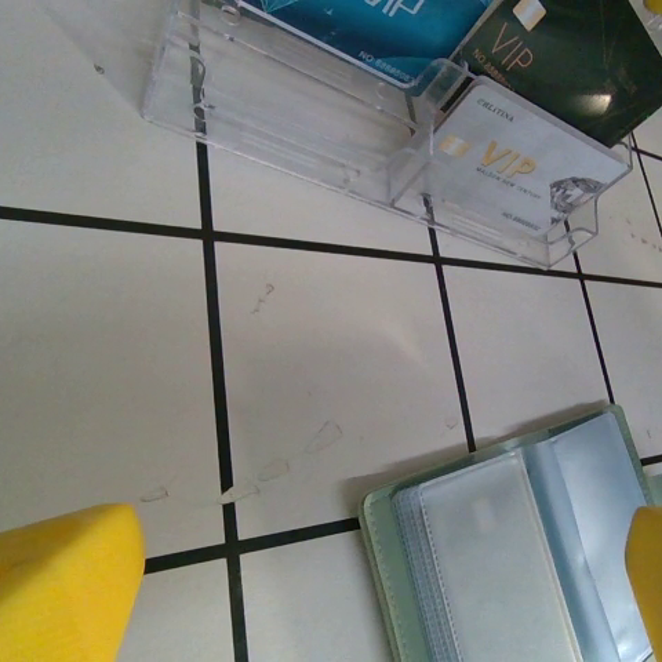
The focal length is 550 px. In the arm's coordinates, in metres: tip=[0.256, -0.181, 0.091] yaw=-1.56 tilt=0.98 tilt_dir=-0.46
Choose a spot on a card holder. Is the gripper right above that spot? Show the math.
Card holder: at (516, 553)
Going straight down, the gripper lands at: (224, 537)
Gap right in the image ≈ 0.106 m
Gap up in the image ≈ -0.005 m
Image right, in the arm's axes = (cos(yaw), sin(yaw)) = (cos(-1.56), sin(-1.56)) = (0.011, -1.000)
Image up, in the arm's axes = (-sin(yaw), cos(yaw)) = (1.000, 0.011)
Move = gap right × image right + gap up × image up = 0.106 × (0.011, -1.000) + (-0.005) × (1.000, 0.011) = (-0.004, -0.106) m
New position = tip + move = (0.256, -0.181) + (-0.004, -0.106) = (0.252, -0.287) m
Distance to move = √((-0.004)² + (-0.106)²) = 0.106 m
Lined up (within 0.02 m)? 0.106 ≥ 0.02, so no
